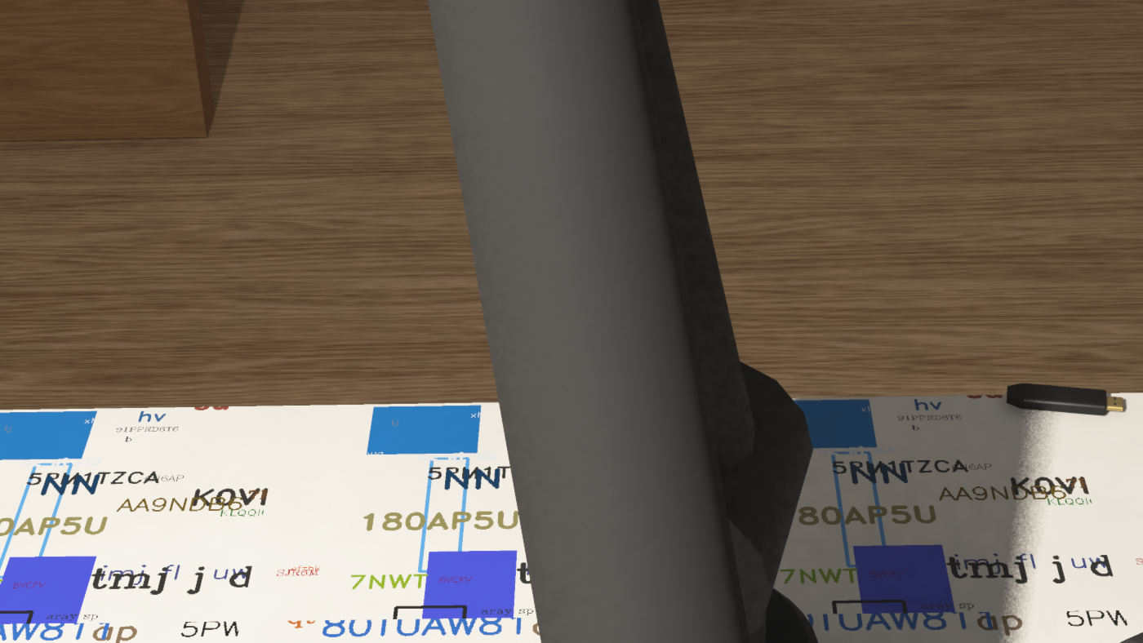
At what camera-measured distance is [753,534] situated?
2.160 ft

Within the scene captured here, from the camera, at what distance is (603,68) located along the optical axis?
1.726ft

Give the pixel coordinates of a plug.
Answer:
(1062, 399)

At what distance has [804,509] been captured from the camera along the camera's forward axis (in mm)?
849

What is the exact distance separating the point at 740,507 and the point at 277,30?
2684mm

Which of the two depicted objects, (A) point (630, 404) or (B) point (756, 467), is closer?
(A) point (630, 404)

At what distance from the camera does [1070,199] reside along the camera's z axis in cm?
277.8

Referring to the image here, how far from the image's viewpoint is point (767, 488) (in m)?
0.676

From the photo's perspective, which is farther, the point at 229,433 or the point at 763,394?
the point at 229,433

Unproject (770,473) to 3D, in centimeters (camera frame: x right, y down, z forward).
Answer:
(6.3, 4.9, 68.2)

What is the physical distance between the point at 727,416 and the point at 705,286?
4.6 centimetres

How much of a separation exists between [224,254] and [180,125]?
31.9 centimetres

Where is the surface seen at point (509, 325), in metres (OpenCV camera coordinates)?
(-0.015, 0.001, 0.529)

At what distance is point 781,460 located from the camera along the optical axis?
691 millimetres

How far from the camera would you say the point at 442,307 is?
2615mm

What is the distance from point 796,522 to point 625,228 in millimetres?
343

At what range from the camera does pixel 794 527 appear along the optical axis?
84.0 cm

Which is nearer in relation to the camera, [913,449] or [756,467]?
[756,467]
